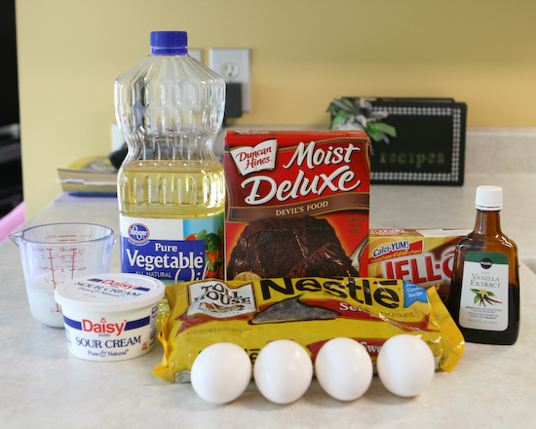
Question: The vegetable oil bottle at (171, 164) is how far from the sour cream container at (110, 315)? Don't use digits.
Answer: Twenty-four centimetres.

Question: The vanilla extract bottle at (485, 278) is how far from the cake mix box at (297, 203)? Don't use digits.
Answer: Eighteen centimetres.

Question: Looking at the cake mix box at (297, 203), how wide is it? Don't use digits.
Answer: Fifteen centimetres.

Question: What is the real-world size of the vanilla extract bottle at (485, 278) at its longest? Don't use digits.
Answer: Fourteen centimetres.

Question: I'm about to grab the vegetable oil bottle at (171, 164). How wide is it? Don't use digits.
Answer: Ten centimetres.

